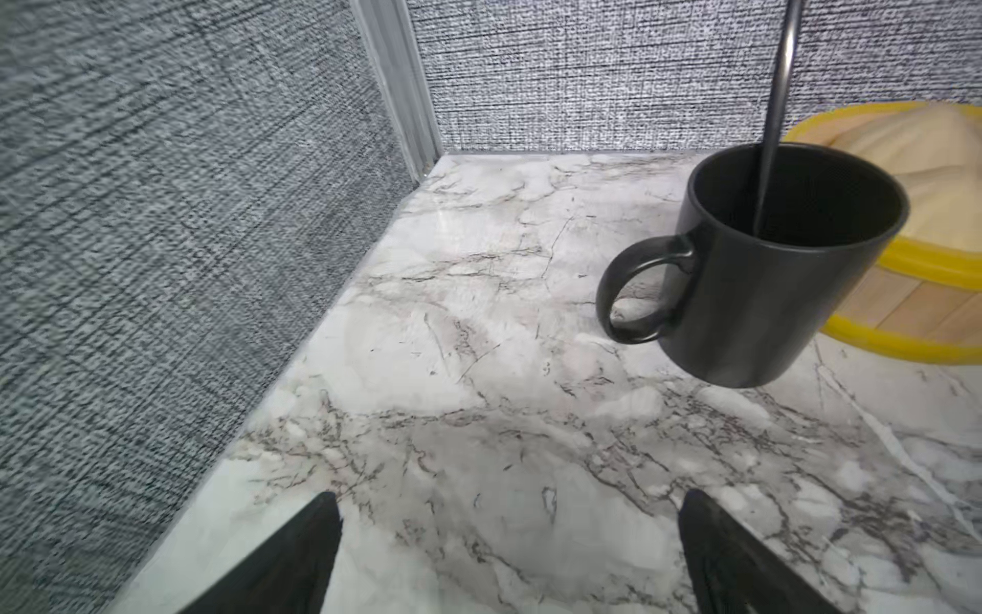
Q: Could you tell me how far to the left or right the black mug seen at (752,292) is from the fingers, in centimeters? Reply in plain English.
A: To be in line with the black mug seen at (752,292), the fingertips should slide 10.8 cm to the right.
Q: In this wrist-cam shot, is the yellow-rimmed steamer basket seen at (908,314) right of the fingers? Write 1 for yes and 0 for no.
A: 1
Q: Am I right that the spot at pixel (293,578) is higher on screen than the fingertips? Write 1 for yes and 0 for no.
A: 0.
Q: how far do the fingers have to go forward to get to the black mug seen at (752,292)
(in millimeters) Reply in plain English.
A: Looking down the gripper's axis, the fingertips are behind the black mug seen at (752,292) by 74 mm.
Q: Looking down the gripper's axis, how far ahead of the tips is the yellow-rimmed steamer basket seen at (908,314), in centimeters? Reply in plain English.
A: Along the gripper's pointing direction, the yellow-rimmed steamer basket seen at (908,314) lies ahead of the fingertips by 9.4 cm.
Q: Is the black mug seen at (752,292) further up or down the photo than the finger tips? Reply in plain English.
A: The black mug seen at (752,292) is further up in the photo.
